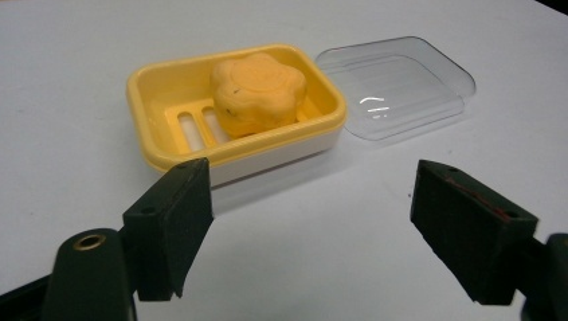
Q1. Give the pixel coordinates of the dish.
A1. (163, 108)

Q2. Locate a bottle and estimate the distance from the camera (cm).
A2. No bottle in this image.

